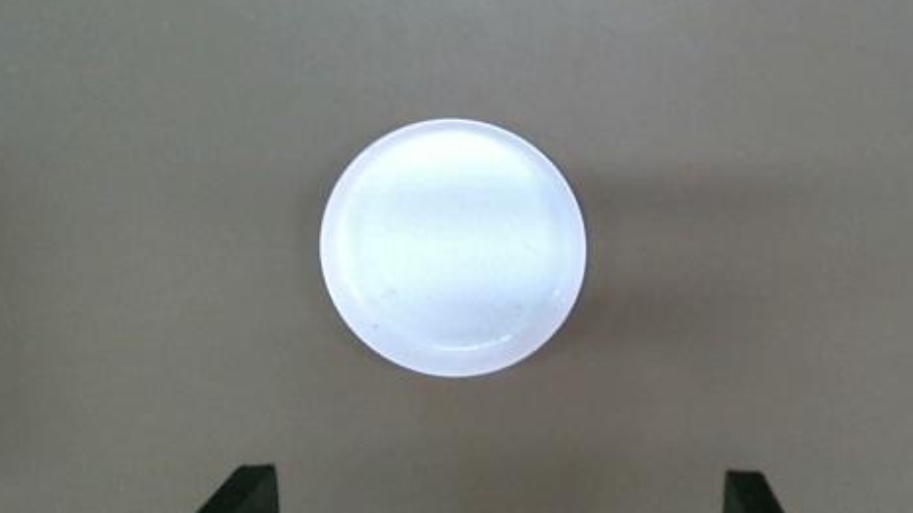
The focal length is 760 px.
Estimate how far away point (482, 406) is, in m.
0.567
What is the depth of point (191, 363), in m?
0.553
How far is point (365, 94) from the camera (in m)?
0.525
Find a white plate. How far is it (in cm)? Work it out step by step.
Location: (453, 241)
Edge pixels: (320, 248), (586, 248)
Size in the image = 586 - 320 = 266 px
True size ≈ 18.6 cm
Distance = focal length · true size / size in the image = 760 · 18.6 / 266 = 53.1 cm
